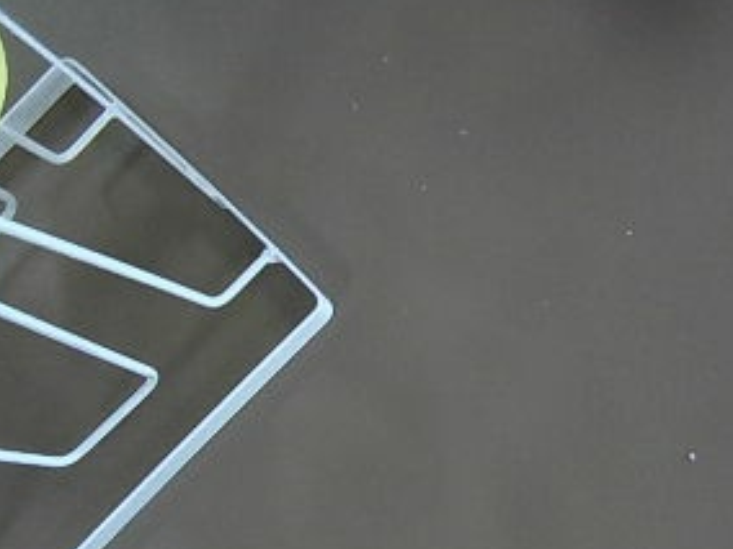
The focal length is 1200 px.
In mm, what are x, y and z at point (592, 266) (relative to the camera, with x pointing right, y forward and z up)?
(75, 396, 3)

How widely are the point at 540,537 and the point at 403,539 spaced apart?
45 millimetres

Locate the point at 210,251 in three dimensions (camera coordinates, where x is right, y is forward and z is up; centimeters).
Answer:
(-5.3, 42.5, 0.7)

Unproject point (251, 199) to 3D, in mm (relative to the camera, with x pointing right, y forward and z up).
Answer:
(-39, 427, 25)

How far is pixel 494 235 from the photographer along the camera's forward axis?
0.406 metres

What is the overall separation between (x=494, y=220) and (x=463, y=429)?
2.82 inches

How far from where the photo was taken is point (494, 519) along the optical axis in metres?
0.383

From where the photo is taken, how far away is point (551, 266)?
399 millimetres

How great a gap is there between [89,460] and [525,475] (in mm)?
148

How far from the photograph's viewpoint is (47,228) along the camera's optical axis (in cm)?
44.0

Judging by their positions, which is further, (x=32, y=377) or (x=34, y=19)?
(x=34, y=19)

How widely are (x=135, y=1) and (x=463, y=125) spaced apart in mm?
129

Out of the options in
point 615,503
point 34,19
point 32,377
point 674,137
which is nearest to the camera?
point 615,503

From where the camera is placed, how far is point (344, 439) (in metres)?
0.400

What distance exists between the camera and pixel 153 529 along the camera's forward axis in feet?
1.334

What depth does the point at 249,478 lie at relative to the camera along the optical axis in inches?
15.90

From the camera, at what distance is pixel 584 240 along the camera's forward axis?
1.308 feet

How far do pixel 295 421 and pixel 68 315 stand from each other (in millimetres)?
89

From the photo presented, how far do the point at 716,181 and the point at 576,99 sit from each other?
5.5 cm

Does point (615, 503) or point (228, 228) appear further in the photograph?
point (228, 228)

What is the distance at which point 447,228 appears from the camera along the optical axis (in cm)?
41.0

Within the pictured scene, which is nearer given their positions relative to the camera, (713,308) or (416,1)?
(713,308)

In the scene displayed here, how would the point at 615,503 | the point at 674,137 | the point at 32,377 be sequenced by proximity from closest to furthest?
the point at 615,503
the point at 674,137
the point at 32,377
